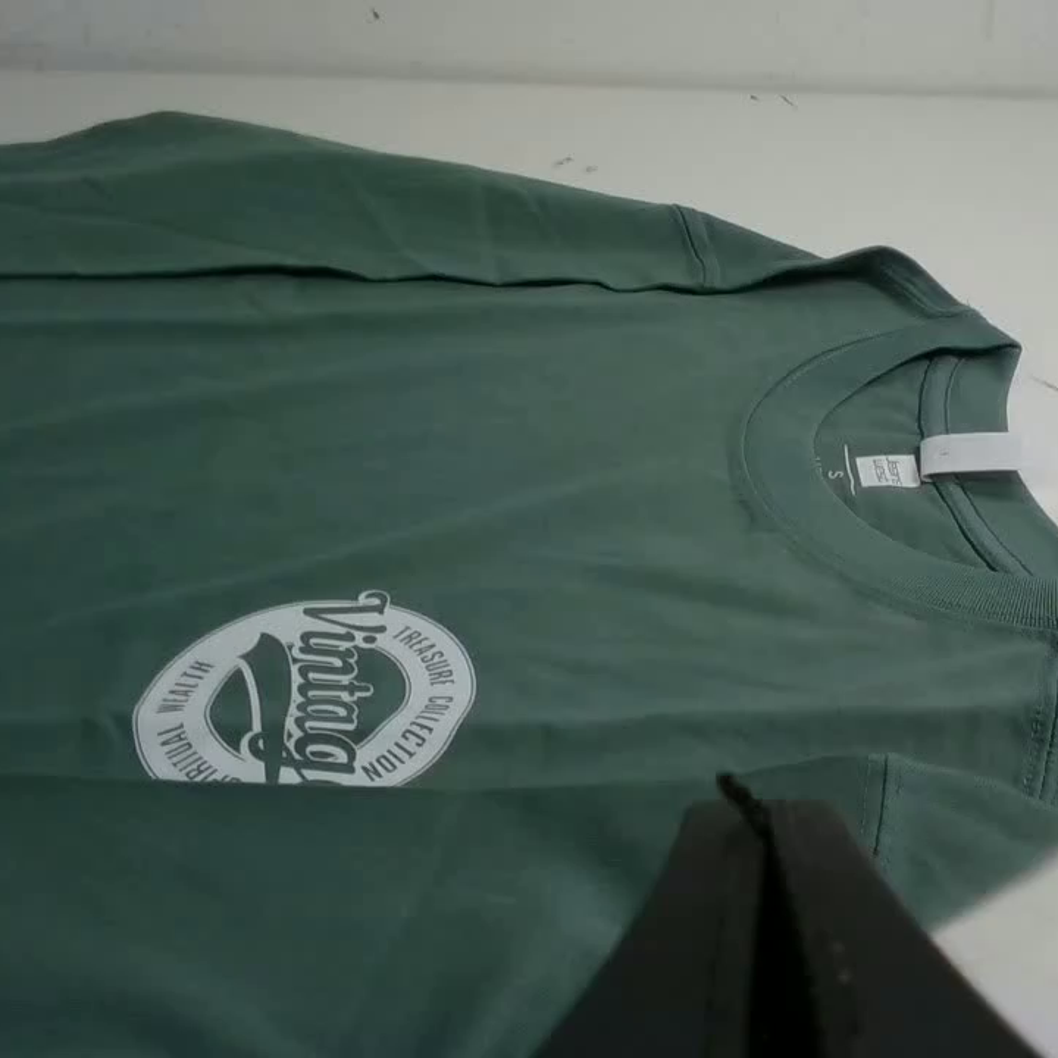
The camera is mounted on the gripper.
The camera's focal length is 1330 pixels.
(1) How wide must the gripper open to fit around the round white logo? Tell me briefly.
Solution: 7.9 cm
